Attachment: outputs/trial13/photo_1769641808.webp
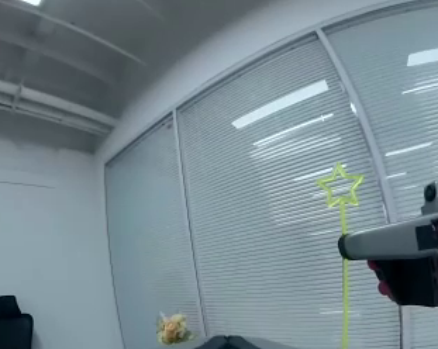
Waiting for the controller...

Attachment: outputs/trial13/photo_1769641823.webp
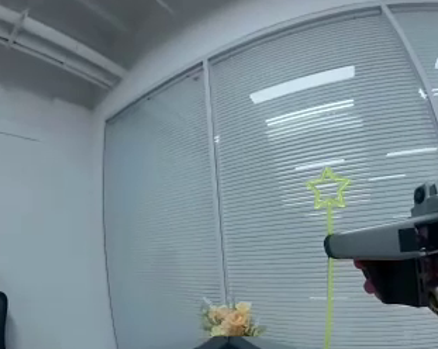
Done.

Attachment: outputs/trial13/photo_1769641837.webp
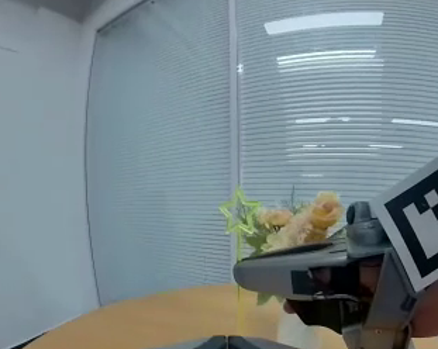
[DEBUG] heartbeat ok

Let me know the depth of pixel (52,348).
Pixel (52,348) sits about 0.28m away.
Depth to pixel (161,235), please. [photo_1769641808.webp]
The camera is 1.49m from pixel (161,235).
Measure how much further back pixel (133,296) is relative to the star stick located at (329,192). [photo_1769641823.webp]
Pixel (133,296) sits 0.43m further back.
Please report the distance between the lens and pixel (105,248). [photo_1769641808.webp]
About 1.98m from the camera.
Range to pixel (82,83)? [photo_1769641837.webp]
1.48m.
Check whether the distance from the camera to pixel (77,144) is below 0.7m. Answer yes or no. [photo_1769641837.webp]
No.
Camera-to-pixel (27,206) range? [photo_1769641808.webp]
Somewhere near 1.64m.
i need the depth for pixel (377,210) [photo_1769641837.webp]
Roughly 0.12m from the viewpoint.
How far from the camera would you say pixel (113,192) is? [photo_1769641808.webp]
It's roughly 2.04m from the lens.
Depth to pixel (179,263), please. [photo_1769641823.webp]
Roughly 1.17m from the viewpoint.
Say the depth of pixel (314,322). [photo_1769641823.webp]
Close to 0.74m.
